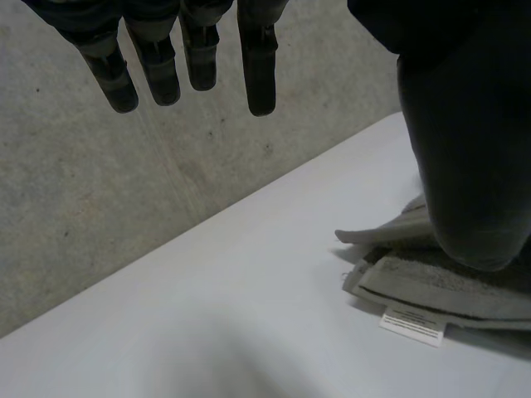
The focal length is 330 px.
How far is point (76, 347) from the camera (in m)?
0.392
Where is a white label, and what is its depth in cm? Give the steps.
Pixel: (413, 325)
Opposite edges: (384, 314), (442, 335)
Size in the image = sqrt((442 - 384)^2 + (335 - 314)^2) = 62 px
Actual size: about 4.4 cm
Distance = focal length * actual size / size in the image = 330 * 4.4 / 62 = 23.4 cm
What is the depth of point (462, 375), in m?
0.199
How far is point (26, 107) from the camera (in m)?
0.490
